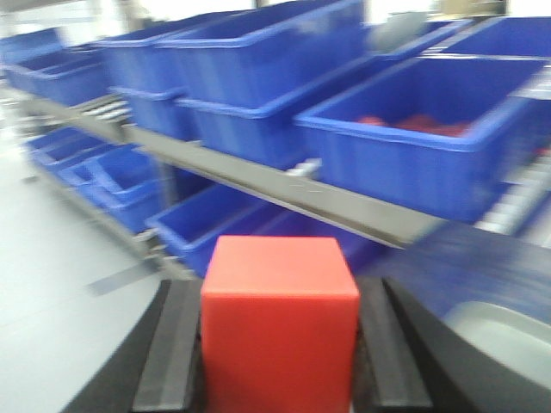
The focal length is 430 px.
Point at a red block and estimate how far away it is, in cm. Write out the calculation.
Pixel: (280, 330)
Edge pixels: (201, 323), (357, 323)
Size in the image = 357 - 201 = 156 px
Physical size ≈ 3.1 cm
Depth = focal length · physical size / size in the image = 430 · 3.1 / 156 = 8.5 cm
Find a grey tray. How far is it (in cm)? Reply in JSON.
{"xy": [508, 340], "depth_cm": 45.1}
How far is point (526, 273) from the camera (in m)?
0.523
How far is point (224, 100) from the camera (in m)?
0.968
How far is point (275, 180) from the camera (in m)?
1.032
